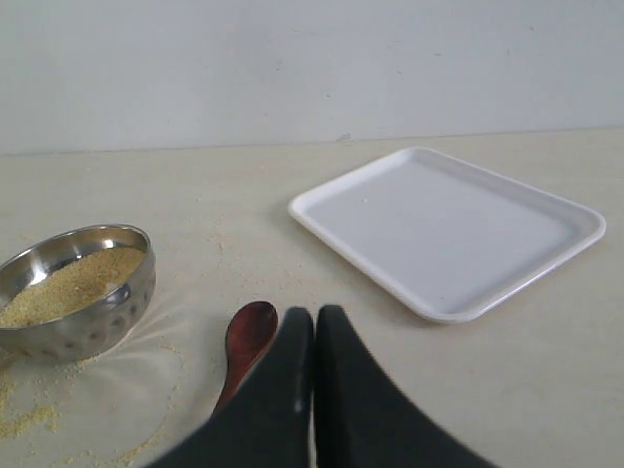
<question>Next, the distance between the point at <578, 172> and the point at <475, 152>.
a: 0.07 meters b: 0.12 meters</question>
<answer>b: 0.12 meters</answer>
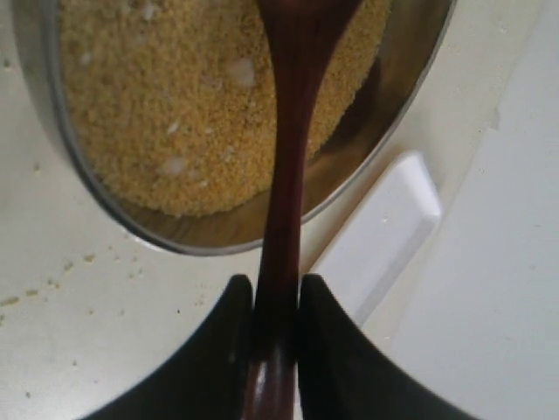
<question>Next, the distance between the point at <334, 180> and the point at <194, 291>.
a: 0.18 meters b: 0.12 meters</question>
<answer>b: 0.12 meters</answer>
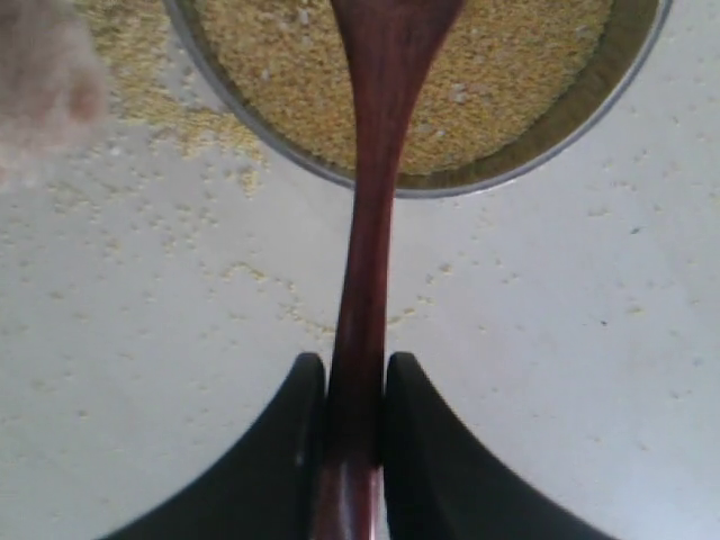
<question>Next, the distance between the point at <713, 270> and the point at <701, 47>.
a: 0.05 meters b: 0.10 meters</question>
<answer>b: 0.10 meters</answer>
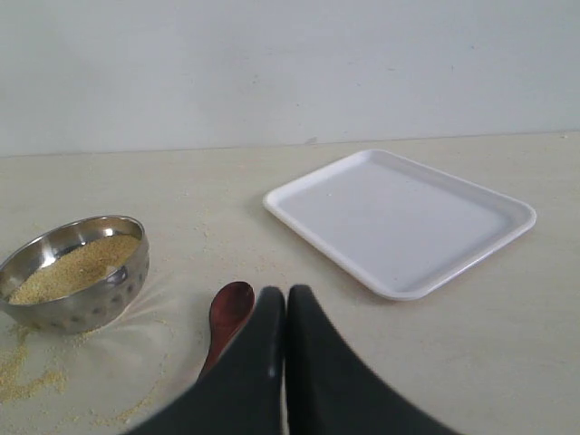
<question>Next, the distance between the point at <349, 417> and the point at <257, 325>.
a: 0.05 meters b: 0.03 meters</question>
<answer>b: 0.03 meters</answer>
